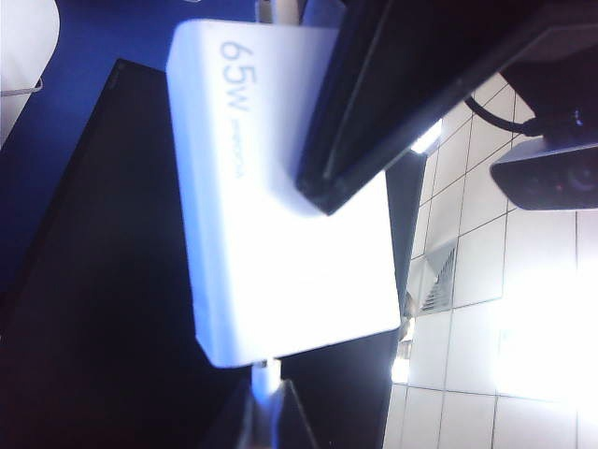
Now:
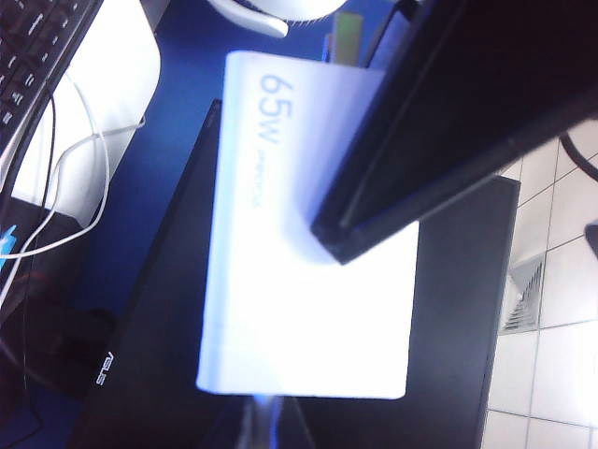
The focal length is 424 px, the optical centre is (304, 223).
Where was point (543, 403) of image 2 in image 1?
[456, 377]
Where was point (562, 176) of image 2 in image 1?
[472, 168]
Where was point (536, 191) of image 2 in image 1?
[448, 183]
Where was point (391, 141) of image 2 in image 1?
moved
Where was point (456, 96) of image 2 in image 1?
moved
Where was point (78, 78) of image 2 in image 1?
out of view
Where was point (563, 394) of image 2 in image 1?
[473, 367]
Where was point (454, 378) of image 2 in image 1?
hidden
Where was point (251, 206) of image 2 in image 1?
moved
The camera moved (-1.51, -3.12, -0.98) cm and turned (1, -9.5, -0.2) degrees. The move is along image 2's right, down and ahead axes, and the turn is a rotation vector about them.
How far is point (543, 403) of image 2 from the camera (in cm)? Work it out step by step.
In image 1: (456, 377)
Lens distortion: small
Without the rotation = (456, 377) rotated by (-1, 9.5, 0.2) degrees = (542, 399)
Disparity in y = 399 - 403 = -4 px, too small to triangulate
Depth by eye ≈ 244.4 cm
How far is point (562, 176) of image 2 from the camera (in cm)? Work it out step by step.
In image 1: (472, 168)
Lens distortion: small
Without the rotation = (472, 168) rotated by (-1, 9.5, 0.2) degrees = (560, 172)
Disparity in y = 172 - 176 = -4 px, too small to triangulate
Depth by eye ≈ 293.8 cm
